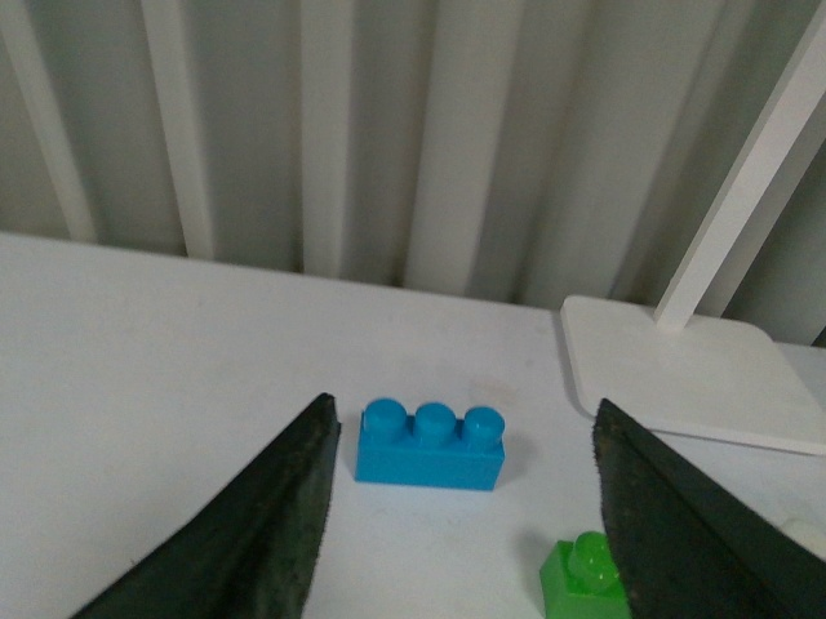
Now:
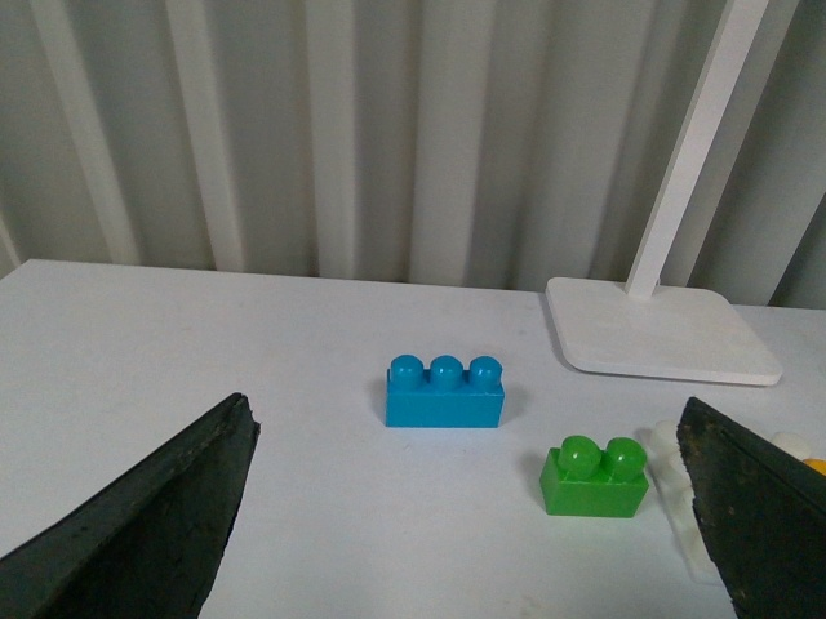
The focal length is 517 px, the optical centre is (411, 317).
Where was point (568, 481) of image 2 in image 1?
[579, 594]
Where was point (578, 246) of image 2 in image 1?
[603, 262]
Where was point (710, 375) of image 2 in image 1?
[750, 436]
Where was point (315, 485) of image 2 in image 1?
hidden
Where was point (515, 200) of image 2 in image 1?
[534, 201]
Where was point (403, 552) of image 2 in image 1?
out of view
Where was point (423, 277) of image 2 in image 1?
[420, 282]
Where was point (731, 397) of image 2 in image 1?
[772, 465]
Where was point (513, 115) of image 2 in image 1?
[541, 101]
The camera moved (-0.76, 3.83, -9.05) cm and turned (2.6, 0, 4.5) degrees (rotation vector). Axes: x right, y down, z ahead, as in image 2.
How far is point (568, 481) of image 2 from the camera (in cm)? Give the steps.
Same point in image 1: (579, 594)
Lens distortion: small
Corrected for the turn = (579, 594) rotated by (-2.6, 0, -4.5) degrees = (606, 610)
Disparity in y = 610 − 481 = 129 px
Pixels from centre = 610 − 317 = 293 px
Depth = (focal length × move down − pixels from centre × move ahead) ÷ disparity = (517 × 3.83 − 293 × (-9.05)) ÷ 129 = (1980.11 − (-2651.65)) ÷ 129 = 4631.76 ÷ 129 = 35.9 cm
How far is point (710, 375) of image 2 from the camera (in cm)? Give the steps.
Same point in image 1: (750, 436)
Lens distortion: small
Corrected for the turn = (750, 436) rotated by (-2.6, 0, -4.5) degrees = (763, 434)
Disparity in y = 434 − 375 = 59 px
Pixels from centre = 434 − 317 = 117 px
Depth = (focal length × move down − pixels from centre × move ahead) ÷ disparity = (517 × 3.83 − 117 × (-9.05)) ÷ 59 = (1980.11 − (-1058.85)) ÷ 59 = 3038.96 ÷ 59 = 51.5 cm
